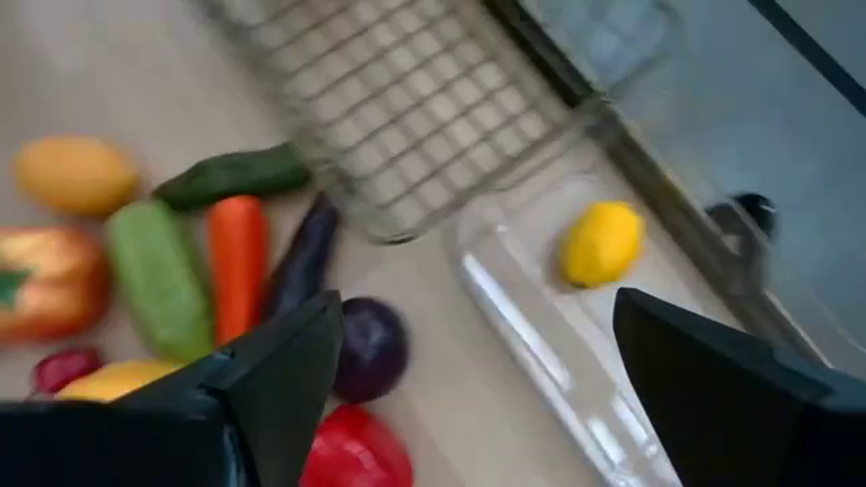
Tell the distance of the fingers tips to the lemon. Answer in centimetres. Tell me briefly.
Roughly 22.4 cm.
